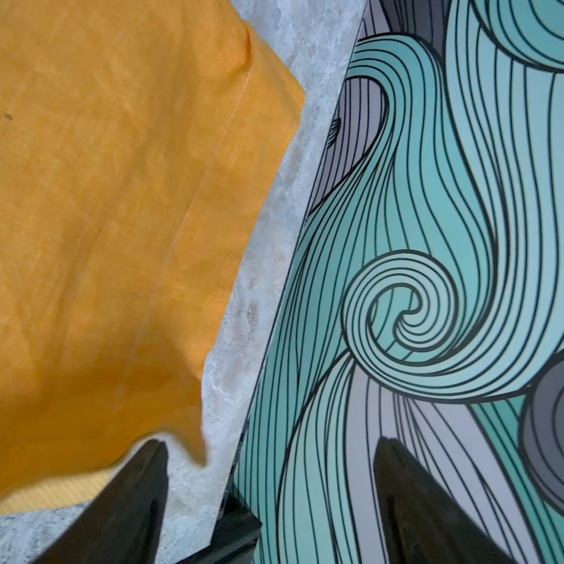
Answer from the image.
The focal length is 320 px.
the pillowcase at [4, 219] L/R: Left.
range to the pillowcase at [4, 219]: 5.0 inches.
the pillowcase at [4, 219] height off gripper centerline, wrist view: Up by 2.0 inches.
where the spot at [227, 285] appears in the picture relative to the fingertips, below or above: Above.
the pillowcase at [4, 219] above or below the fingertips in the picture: Above.
